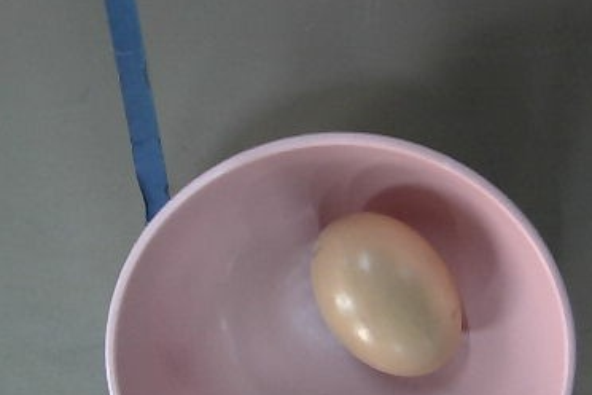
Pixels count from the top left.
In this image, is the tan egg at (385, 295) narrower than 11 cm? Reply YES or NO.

YES

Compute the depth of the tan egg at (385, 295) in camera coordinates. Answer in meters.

Somewhere near 0.228 m.

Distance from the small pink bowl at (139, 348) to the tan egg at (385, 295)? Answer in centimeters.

Best guess: 7.6 cm.

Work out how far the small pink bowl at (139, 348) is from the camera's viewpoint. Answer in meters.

Estimated at 0.221 m.

